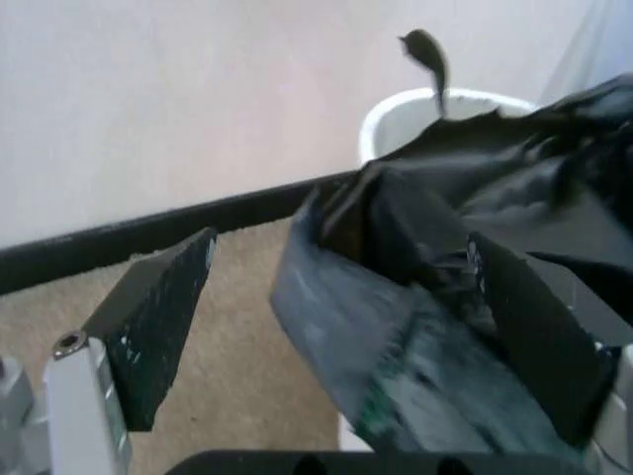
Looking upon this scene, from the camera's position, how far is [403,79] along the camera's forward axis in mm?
610

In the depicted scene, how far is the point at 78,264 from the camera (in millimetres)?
464

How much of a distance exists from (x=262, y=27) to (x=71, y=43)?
8.95 inches

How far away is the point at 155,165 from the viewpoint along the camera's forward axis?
462mm

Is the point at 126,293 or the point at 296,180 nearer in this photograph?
the point at 126,293

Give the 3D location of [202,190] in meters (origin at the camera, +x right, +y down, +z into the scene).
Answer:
(-0.183, -0.062, 0.517)

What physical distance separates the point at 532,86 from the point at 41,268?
100.4cm

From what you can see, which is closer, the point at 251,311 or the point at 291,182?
the point at 251,311

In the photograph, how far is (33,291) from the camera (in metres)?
0.44

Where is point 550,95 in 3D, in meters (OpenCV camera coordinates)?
(0.594, -0.278, 0.807)

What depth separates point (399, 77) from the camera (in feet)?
1.98

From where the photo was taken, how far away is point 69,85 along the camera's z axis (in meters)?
0.37

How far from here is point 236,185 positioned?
0.55 metres

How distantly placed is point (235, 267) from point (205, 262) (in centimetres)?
40.8

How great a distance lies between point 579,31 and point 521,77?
0.498 ft

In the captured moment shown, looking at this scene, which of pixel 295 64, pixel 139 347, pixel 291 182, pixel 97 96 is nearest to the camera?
pixel 139 347

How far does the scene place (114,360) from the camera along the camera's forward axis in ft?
0.24

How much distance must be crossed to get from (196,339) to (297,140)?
29.5 centimetres

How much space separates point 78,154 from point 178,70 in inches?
5.89

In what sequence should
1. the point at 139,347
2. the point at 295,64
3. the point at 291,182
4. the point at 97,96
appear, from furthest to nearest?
the point at 291,182 > the point at 295,64 > the point at 97,96 > the point at 139,347

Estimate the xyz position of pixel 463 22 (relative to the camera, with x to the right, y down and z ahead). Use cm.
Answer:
(28.1, -31.3, 60.7)

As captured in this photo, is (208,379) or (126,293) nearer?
(126,293)

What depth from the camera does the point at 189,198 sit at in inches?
20.19
